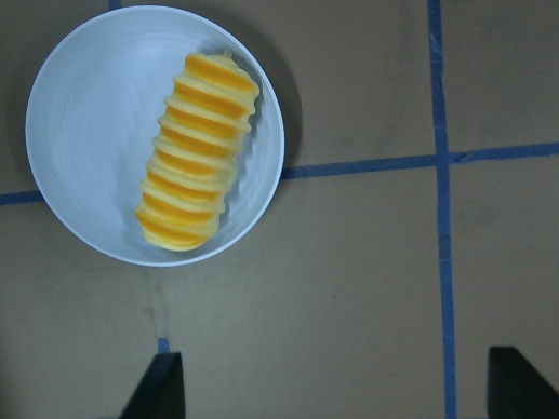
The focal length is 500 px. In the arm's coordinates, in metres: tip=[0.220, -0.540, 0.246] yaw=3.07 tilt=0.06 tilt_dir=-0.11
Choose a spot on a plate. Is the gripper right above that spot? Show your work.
Plate: at (102, 85)
Spot straight below the gripper: (328, 216)
Offset right in the picture: about -0.178 m
Offset up in the picture: about 0.110 m
Picture right, in the arm's axes = (cos(yaw), sin(yaw)) = (cos(3.07), sin(3.07)) = (-0.997, 0.072)
Picture up, in the arm's axes = (-sin(yaw), cos(yaw)) = (-0.072, -0.997)
Move = offset right * picture right + offset up * picture up = -0.178 * (-0.997, 0.072) + 0.110 * (-0.072, -0.997) = (0.170, -0.122) m
Target = tip + move = (0.220, -0.540) + (0.170, -0.122) = (0.390, -0.662) m
Distance to move = sqrt(0.170^2 + (-0.122)^2) = 0.209 m
Lined up (within 0.02 m)? 0.209 >= 0.02, so no
